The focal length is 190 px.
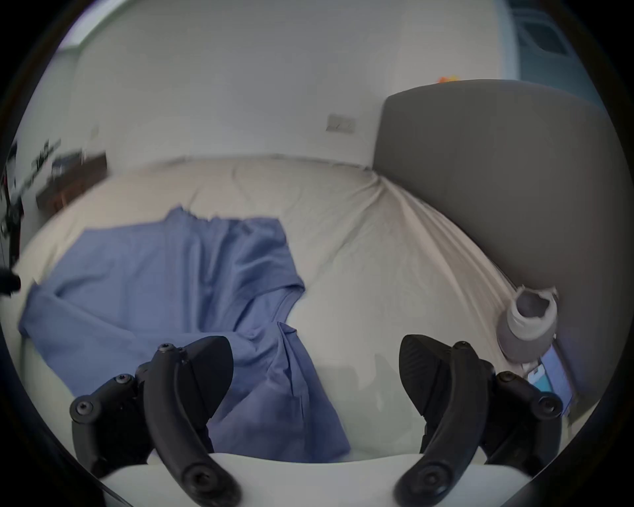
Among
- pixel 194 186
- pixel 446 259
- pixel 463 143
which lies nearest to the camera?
pixel 446 259

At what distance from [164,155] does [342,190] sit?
1.305 m

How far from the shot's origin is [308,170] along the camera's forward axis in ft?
2.529

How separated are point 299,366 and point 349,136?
1.216 meters

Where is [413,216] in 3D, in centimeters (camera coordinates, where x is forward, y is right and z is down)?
(46.6, 26.6, -10.2)

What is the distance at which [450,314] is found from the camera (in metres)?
0.208

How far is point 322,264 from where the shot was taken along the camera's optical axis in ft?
0.897

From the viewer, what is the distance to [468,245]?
0.368m

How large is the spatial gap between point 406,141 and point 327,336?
34.38 inches

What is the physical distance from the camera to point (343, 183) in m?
0.657

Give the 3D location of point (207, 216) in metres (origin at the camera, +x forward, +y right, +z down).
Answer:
(0.356, -0.238, -0.081)

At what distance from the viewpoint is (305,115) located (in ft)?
3.010

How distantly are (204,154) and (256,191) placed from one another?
34.77 inches

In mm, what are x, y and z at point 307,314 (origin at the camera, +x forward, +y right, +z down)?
(201, -10, 67)

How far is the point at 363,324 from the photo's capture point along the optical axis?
0.195m

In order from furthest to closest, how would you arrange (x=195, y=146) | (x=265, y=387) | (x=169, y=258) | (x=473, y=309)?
1. (x=195, y=146)
2. (x=169, y=258)
3. (x=473, y=309)
4. (x=265, y=387)

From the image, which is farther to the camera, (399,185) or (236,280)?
(399,185)

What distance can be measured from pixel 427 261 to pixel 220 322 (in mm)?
342

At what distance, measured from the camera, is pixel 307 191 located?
0.531 m

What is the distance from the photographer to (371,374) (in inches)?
5.83

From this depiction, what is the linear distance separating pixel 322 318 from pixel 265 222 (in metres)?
0.209

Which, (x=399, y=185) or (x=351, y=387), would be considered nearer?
(x=351, y=387)

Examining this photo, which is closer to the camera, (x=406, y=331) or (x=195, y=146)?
(x=406, y=331)
